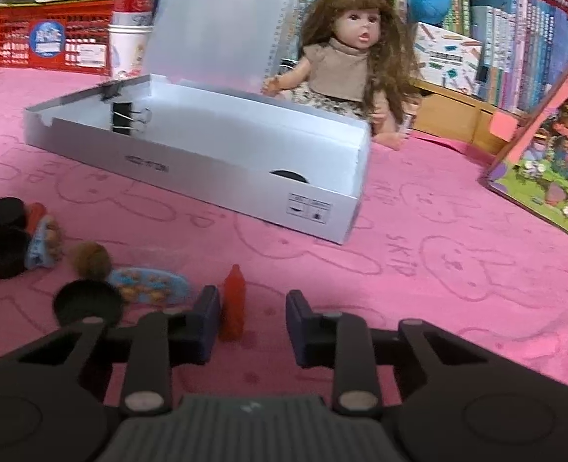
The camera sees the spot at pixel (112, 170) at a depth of 0.26 m.
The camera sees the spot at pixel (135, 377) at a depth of 0.06 m.
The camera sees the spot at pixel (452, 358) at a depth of 0.08 m.
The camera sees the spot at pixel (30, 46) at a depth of 0.55 m.
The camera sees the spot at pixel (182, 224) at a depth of 0.23 m.
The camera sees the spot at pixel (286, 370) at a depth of 0.16 m.
